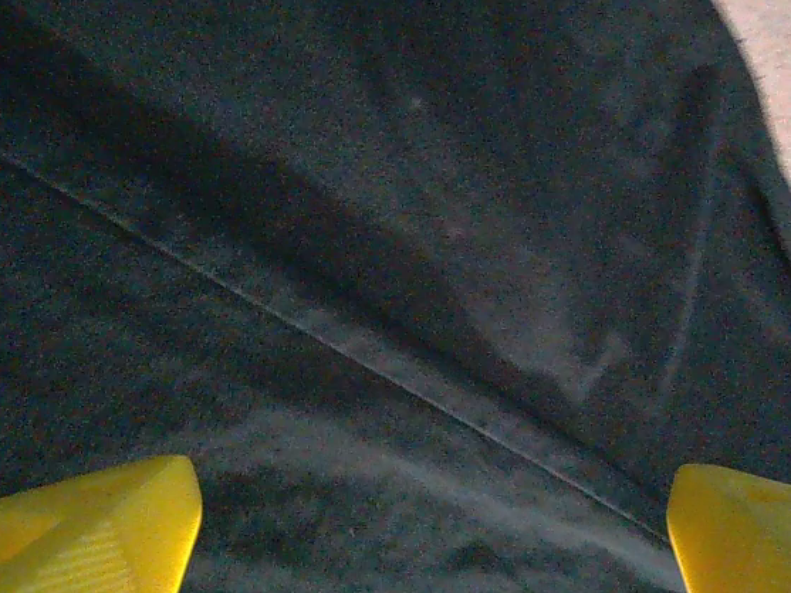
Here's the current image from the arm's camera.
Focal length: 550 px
(1) tool tip to the black fabric at (x=499, y=161), distance please
(a) 8.1 cm (b) 12.8 cm (c) 5.1 cm (d) 20.4 cm
Solution: b
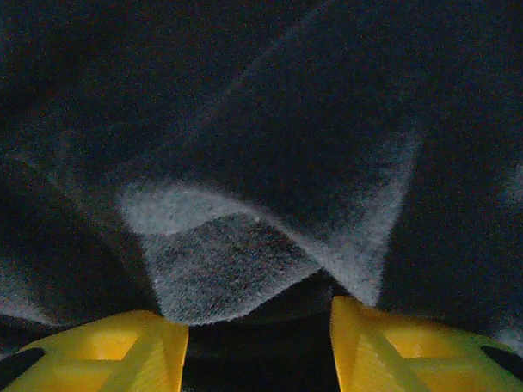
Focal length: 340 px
(2) tool tip to the cloth at (x=278, y=94), distance please
(a) 5.9 cm (b) 8.5 cm (c) 4.1 cm
Solution: a
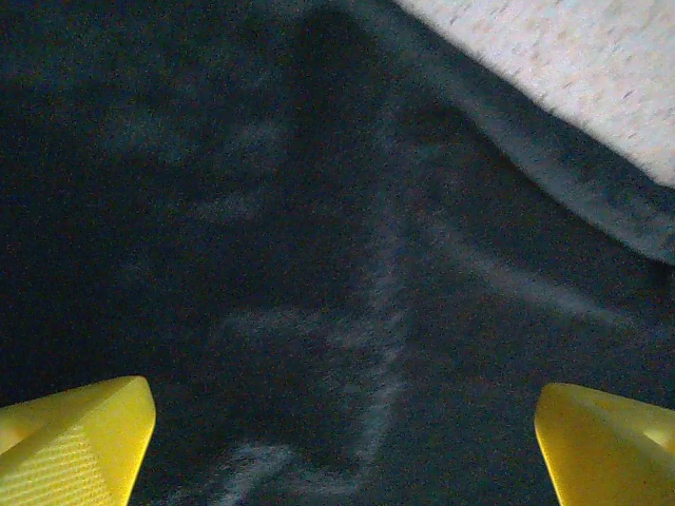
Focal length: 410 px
(3) tool tip to the black fabric at (x=275, y=210), distance please
(a) 2.4 cm (b) 3.7 cm (c) 5.8 cm
Solution: c
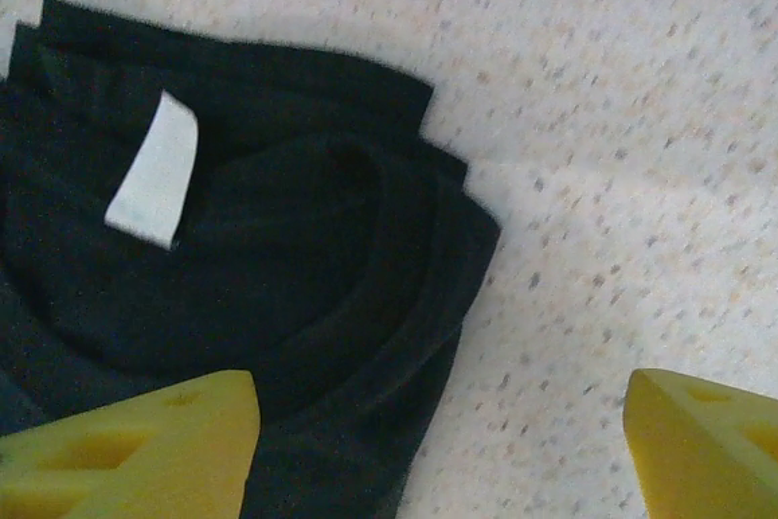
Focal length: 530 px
(4) tool tip to the small white label at (x=148, y=203), distance please
(a) 37.3 cm (b) 8.8 cm (c) 14.2 cm (d) 23.0 cm
Solution: c
